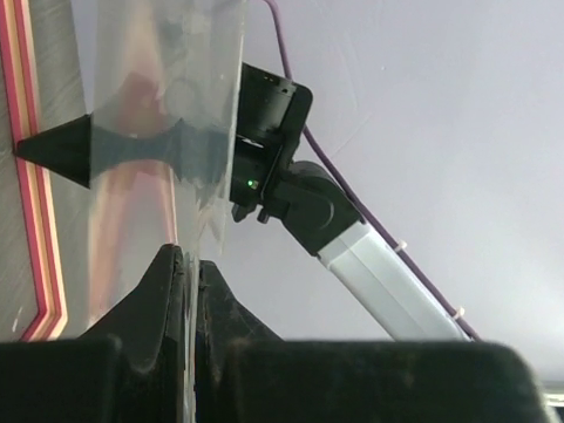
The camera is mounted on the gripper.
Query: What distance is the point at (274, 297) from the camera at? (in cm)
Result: 85.7 cm
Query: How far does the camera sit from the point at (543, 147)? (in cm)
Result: 76.7 cm
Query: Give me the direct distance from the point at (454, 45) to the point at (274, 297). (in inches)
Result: 18.1 in
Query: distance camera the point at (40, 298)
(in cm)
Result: 46.3 cm
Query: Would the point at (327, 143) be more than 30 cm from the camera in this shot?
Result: Yes
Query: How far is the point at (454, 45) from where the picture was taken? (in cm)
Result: 68.3 cm
